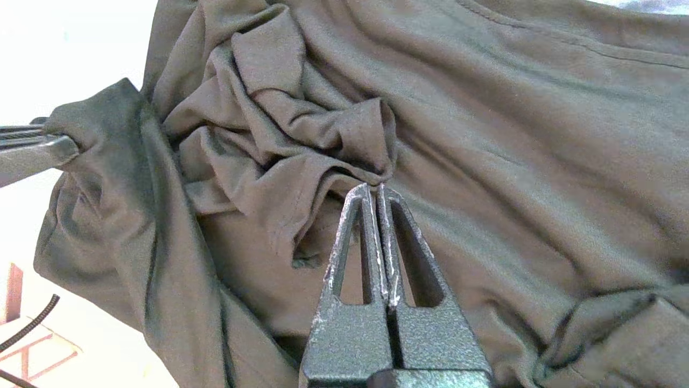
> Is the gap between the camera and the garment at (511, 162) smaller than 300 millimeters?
Yes
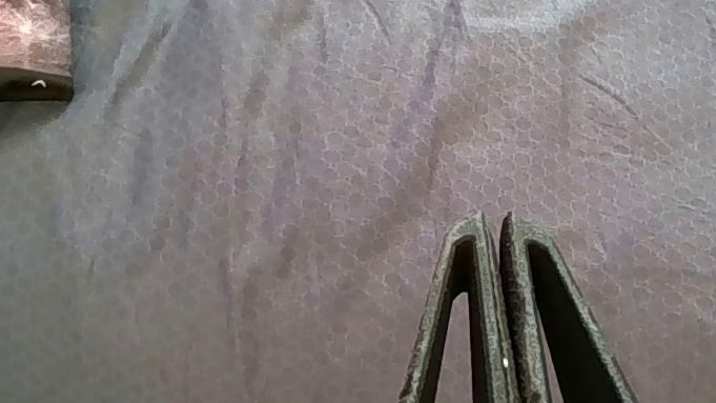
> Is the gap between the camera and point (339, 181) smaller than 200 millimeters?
No
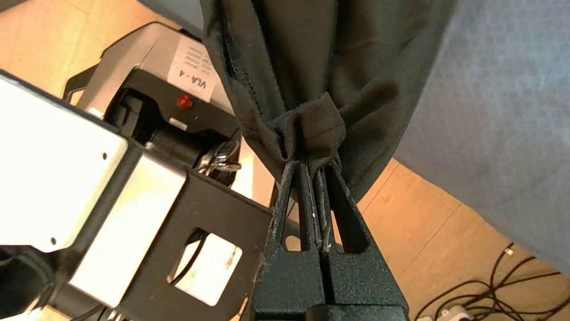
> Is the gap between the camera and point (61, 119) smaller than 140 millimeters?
No
